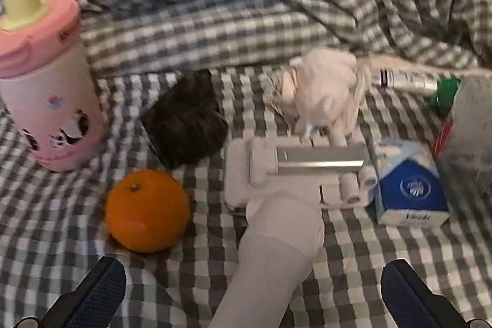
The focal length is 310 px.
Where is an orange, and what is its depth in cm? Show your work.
Position in the image: (149, 205)
Opposite edges: (122, 179), (172, 245)
Span in pixels = sqrt((172 - 122)^2 + (245 - 179)^2) = 83 px
True span ≈ 5.1 cm
Distance = focal length * true span / span in pixels = 310 * 5.1 / 83 = 19.0 cm
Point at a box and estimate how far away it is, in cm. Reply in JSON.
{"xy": [409, 194], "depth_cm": 19.3}
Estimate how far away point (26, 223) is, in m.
0.197
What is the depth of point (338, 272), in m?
0.179
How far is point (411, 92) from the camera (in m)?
0.289
